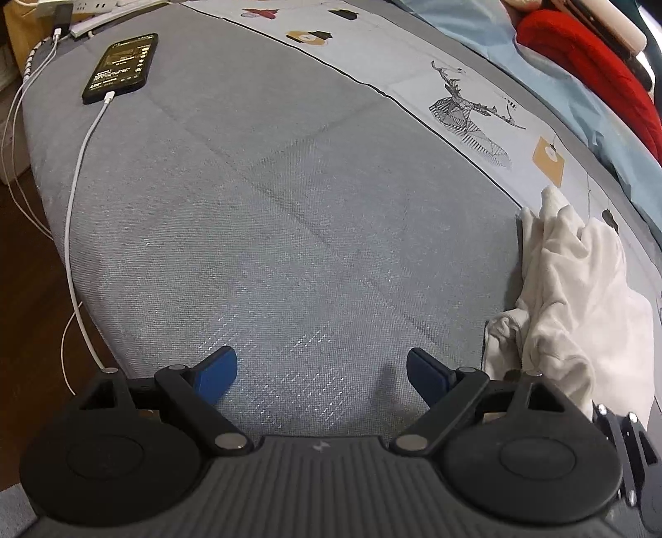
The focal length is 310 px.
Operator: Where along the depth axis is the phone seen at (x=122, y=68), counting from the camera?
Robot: around 24.9 cm
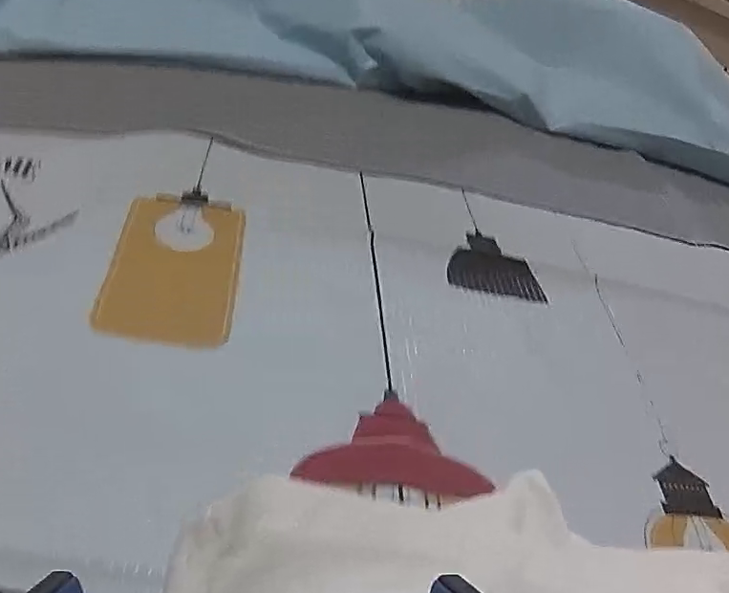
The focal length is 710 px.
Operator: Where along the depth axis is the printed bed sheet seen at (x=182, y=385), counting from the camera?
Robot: around 26.5 cm
